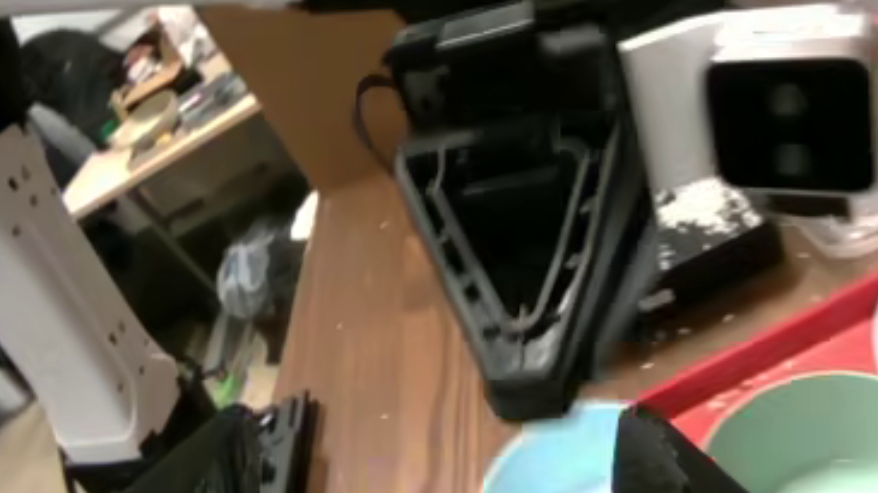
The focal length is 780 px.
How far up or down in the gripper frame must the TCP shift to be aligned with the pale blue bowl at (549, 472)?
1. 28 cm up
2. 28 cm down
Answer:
2. 28 cm down
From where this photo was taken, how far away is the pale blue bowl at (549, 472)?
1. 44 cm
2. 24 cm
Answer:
1. 44 cm
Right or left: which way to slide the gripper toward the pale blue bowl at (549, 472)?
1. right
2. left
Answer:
1. right
